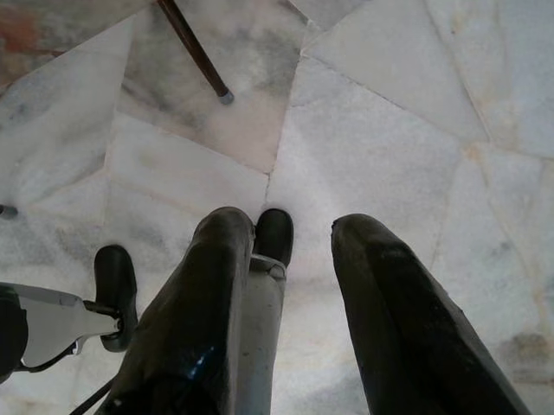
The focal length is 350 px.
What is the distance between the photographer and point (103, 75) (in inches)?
25.48

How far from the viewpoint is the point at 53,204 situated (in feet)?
2.162

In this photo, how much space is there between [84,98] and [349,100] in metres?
0.491

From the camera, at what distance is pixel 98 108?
649mm

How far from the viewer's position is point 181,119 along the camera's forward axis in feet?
2.110

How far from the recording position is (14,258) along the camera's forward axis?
0.668 m

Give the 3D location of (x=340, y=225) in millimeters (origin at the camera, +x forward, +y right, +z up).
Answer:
(98, 18, -6)

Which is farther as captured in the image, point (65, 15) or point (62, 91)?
point (62, 91)

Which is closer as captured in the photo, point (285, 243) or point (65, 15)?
point (65, 15)

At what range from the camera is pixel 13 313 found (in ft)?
1.103

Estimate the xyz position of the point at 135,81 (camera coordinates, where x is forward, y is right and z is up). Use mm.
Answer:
(645, -261, 226)

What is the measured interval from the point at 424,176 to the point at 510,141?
0.168 metres

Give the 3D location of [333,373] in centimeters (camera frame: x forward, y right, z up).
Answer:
(63.8, 10.4, -31.0)

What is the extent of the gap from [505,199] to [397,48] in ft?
1.106

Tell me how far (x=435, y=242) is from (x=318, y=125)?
0.993ft

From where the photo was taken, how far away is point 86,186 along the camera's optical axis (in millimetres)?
655

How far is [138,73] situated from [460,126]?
1.959 ft

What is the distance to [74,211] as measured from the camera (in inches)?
25.88

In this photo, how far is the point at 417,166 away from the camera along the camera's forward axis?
2.090ft

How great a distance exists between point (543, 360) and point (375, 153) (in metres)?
0.490
